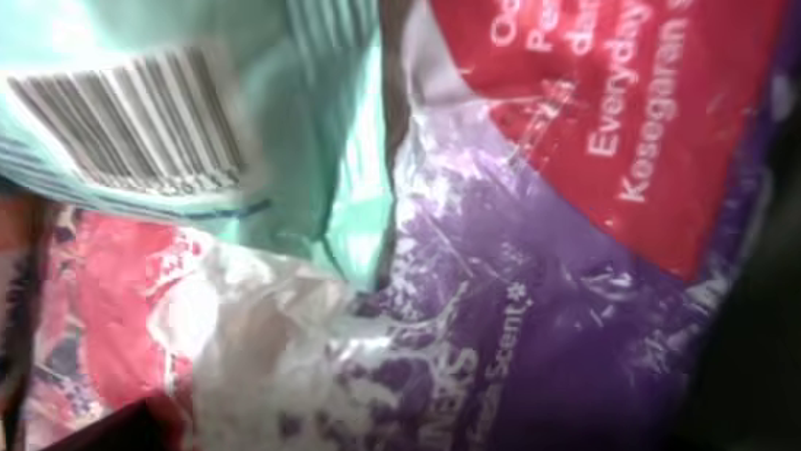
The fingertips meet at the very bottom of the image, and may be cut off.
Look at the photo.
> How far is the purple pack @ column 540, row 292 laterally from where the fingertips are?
2.4 cm right, more or less.
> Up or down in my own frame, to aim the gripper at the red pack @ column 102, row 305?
It's up in the gripper's frame.
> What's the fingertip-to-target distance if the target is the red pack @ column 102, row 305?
approx 6.1 cm
